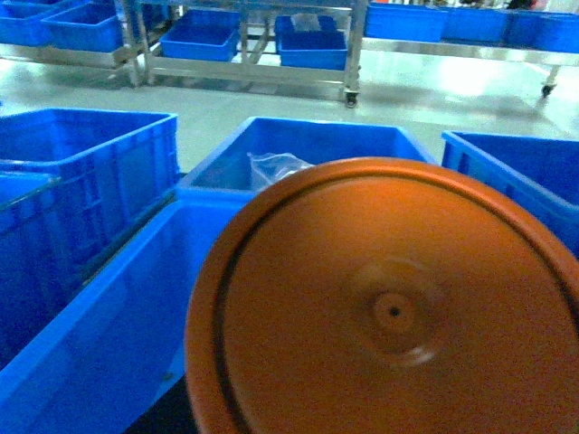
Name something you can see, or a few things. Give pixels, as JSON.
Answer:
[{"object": "crumpled clear plastic bag", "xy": [277, 166]}, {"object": "large round orange cap", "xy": [388, 307]}]

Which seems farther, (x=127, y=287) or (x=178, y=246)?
(x=178, y=246)

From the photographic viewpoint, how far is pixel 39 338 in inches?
8.17

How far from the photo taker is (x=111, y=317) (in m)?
0.261

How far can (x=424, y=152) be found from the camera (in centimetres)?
62.5

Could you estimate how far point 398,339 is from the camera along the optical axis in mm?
94

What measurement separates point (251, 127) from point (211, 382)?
2.422 ft

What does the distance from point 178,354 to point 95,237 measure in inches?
10.22

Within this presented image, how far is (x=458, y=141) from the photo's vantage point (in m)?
0.718

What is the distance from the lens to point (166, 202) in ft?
2.609

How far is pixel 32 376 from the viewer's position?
188mm

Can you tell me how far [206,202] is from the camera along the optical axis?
0.395 meters

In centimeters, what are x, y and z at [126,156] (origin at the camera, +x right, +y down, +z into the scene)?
(-29.3, -12.0, 62.7)

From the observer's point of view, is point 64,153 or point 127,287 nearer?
point 127,287

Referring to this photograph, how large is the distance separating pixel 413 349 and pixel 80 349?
0.217 meters

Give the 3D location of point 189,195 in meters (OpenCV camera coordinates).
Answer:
(-0.117, -0.033, 0.400)

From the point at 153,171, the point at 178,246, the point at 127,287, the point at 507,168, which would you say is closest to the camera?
the point at 127,287

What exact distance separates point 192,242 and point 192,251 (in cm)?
1.2
